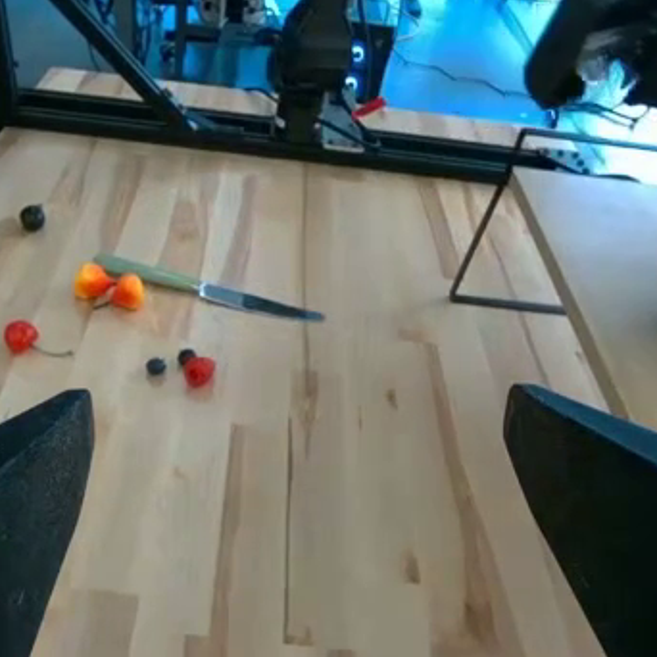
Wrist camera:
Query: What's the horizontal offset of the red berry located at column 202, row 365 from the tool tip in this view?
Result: From here, 53 millimeters left.
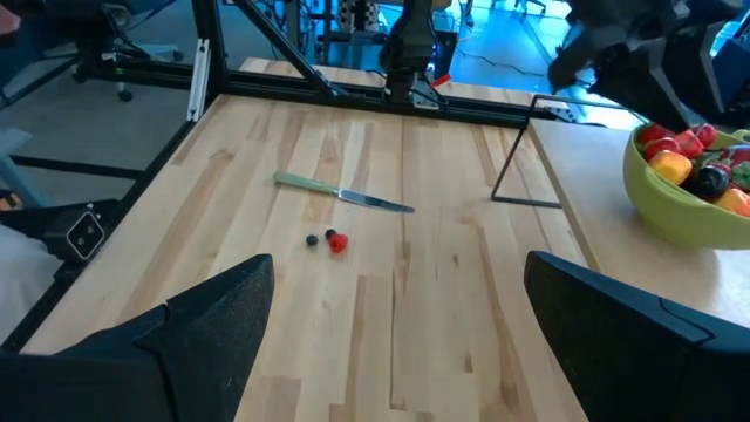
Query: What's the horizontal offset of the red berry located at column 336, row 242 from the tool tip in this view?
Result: From here, 58 millimeters left.
